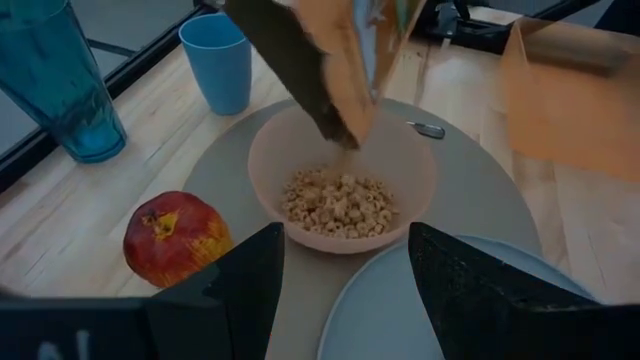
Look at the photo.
Q: Estimate the apple's position minus the fingertip point, component-wise along the camera axes x right, y down, z forward, in mm.
A: (-113, 19, 117)
Q: The camera defines the axes x right, y down, z forward. What's the position of the light-blue cup relative to it in mm?
A: (-118, -137, 345)
